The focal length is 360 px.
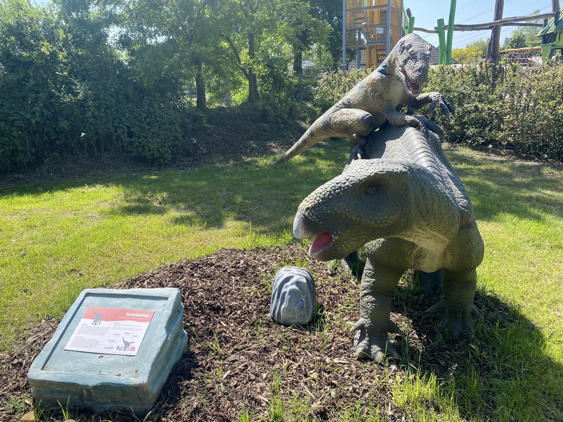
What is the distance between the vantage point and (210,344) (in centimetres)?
261

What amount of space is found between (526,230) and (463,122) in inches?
245

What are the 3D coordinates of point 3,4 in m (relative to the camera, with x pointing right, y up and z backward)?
(-6.83, 5.07, -8.86)

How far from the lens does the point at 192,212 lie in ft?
19.3

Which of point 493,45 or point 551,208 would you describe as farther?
point 493,45

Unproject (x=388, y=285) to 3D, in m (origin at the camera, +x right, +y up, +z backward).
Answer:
(0.70, -0.49, -2.36)

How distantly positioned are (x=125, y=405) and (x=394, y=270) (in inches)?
70.7

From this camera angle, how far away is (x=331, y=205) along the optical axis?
1621mm

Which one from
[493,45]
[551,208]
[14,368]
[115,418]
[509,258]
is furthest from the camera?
[493,45]

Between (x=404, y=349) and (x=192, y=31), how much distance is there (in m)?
11.0

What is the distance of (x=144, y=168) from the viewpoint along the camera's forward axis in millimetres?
9422

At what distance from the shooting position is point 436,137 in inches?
111

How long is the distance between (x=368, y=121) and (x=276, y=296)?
1.61m

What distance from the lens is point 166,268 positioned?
3779mm

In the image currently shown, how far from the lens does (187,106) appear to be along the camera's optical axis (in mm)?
11625

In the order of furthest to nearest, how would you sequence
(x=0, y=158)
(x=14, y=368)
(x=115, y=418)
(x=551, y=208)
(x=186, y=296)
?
1. (x=0, y=158)
2. (x=551, y=208)
3. (x=186, y=296)
4. (x=14, y=368)
5. (x=115, y=418)

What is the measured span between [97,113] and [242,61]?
571 cm

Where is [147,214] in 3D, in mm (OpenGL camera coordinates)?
(-2168, -49, -5848)

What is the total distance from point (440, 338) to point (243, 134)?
9876 millimetres

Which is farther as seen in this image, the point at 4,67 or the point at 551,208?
the point at 4,67

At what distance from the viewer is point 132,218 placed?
5641 millimetres

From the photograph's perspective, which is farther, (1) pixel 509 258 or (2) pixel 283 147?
(2) pixel 283 147

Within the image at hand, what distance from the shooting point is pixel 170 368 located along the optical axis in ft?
7.63
